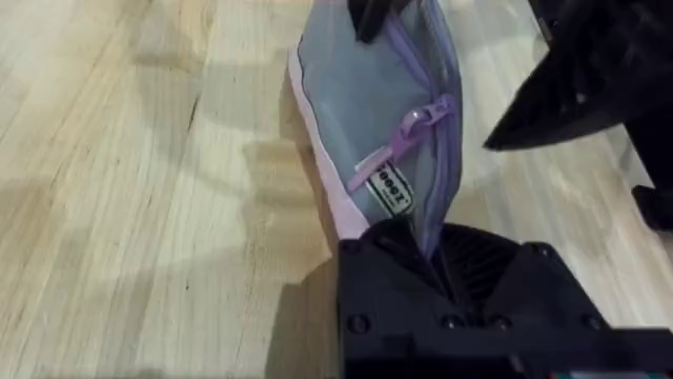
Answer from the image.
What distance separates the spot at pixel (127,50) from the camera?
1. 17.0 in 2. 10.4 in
2. 10.4 in
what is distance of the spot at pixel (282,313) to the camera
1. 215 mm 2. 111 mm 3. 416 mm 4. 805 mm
1. 215 mm
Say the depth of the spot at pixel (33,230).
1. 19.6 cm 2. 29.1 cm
1. 19.6 cm
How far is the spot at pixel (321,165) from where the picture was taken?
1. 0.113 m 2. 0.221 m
2. 0.221 m
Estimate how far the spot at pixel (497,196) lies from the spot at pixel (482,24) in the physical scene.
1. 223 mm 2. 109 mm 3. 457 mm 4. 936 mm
1. 223 mm
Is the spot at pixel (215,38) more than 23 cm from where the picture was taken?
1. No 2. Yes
2. Yes
